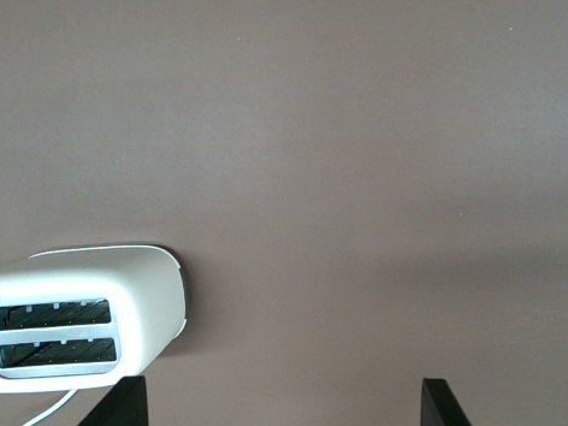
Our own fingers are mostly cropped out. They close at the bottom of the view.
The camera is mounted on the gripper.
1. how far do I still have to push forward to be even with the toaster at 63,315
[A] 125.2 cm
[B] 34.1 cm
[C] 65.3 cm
B
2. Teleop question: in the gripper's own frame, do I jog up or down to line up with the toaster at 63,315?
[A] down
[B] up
A
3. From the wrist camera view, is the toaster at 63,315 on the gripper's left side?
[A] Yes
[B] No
A
